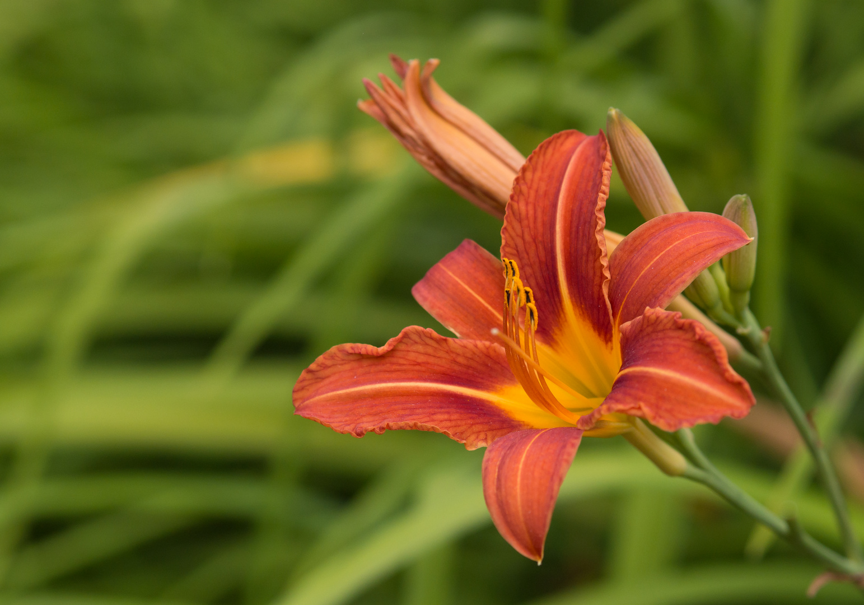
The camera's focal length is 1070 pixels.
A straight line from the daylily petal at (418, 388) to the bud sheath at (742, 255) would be 101 millimeters long.
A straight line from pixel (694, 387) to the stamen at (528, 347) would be 69 millimeters long.
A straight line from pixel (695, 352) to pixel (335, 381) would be 100 millimeters long.
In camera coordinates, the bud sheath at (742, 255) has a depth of 310 millimeters.
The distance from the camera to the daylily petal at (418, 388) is 303 millimeters.
